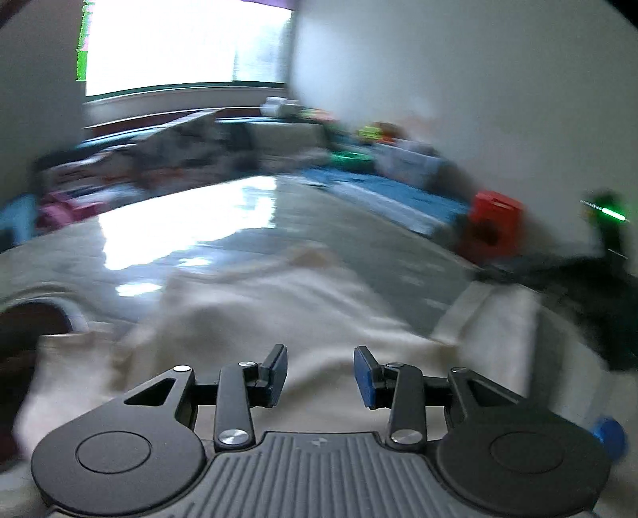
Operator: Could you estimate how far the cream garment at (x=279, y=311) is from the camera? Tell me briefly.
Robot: It's 28 centimetres away.
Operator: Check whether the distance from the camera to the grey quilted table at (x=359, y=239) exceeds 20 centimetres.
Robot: Yes
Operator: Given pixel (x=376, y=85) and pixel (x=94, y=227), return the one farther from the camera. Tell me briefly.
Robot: Pixel (x=376, y=85) is further away.
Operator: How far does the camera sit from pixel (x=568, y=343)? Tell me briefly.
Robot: Close to 28 centimetres.
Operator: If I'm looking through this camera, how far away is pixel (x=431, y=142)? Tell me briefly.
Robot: Its depth is about 193 centimetres.
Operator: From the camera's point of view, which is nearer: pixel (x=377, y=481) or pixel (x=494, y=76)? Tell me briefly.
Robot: Going with pixel (x=377, y=481).
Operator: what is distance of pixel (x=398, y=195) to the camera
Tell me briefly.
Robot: The depth is 170 centimetres.
